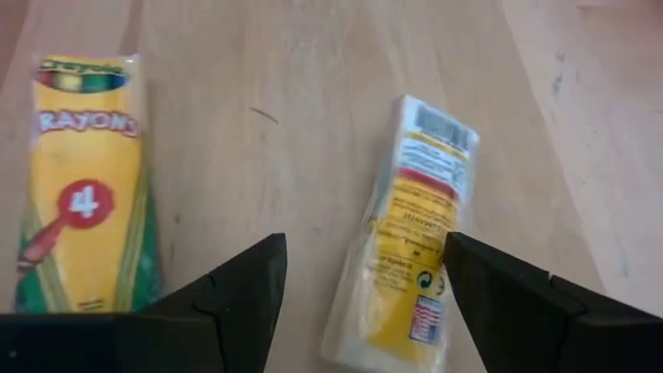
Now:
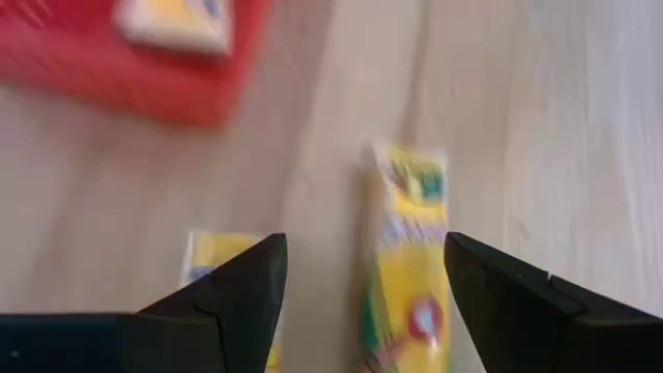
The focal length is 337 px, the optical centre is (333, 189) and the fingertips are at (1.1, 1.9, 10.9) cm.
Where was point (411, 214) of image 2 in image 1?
[64, 108]
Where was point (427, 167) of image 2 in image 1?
[99, 66]
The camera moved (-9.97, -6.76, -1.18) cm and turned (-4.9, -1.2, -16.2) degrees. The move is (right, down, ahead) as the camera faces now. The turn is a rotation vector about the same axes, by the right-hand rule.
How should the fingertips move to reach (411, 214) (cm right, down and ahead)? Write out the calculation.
In image 1: (64, 108)
Lens distortion: small
With the camera's turn undone = (64, 108) rotated by (4.9, 1.2, 16.2) degrees = (104, 6)
Shift in x = 104 - 411 = -307 px
Pixels from centre = 104 - 333 = -229 px
Depth = (focal length * move right - pixels from centre * move ahead) / shift = (337 * (-9.97) - (-229) * (-1.18)) / (-307) = (-3359.89 - 270.22) / (-307) = -3630.11 / (-307) = 11.8 cm
Right of the camera = (x - centre x) * depth / focal length = (411 - 333) * 11.8 / 337 = 2.7 cm
Down from the camera = (y - centre y) * depth / focal length = (214 - 189) * 11.8 / 337 = 0.9 cm
From the fingertips = (right, down, depth) - fingertips = (2.7, 0.9, 11.8) - (1.1, 1.9, 10.9) = (1.6, -1.0, 0.9) cm
Between the fingers? maybe
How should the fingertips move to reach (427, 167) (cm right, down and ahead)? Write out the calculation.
In image 1: (99, 66)
Lens distortion: small
With the camera's turn undone = (99, 66) rotated by (4.9, 1.2, 16.2) degrees = (148, -28)
Shift in x = 148 - 427 = -279 px
Pixels from centre = 148 - 333 = -185 px
Depth = (focal length * move right - pixels from centre * move ahead) / shift = (337 * (-9.97) - (-185) * (-1.18)) / (-279) = (-3359.89 - 218.3) / (-279) = -3578.19 / (-279) = 12.8 cm
Right of the camera = (x - centre x) * depth / focal length = (427 - 333) * 12.8 / 337 = 3.6 cm
Down from the camera = (y - centre y) * depth / focal length = (167 - 189) * 12.8 / 337 = -0.8 cm
From the fingertips = (right, down, depth) - fingertips = (3.6, -0.8, 12.8) - (1.1, 1.9, 10.9) = (2.5, -2.7, 1.9) cm
Between the fingers? no
